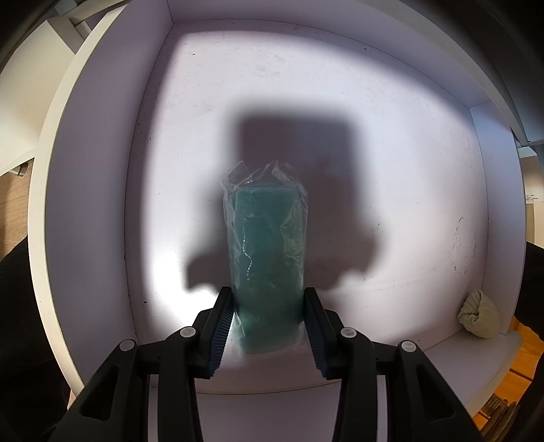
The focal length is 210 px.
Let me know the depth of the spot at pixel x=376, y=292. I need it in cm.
It's roughly 14.6 cm from the lens.

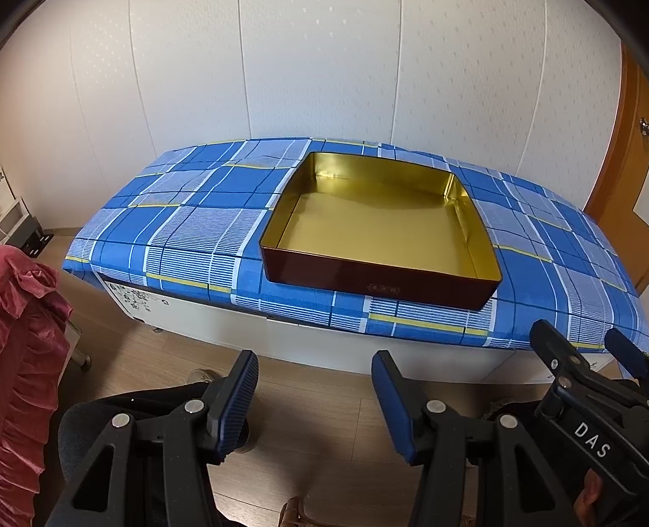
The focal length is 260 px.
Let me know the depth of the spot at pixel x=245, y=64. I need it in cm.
It's roughly 51.1 cm from the lens.

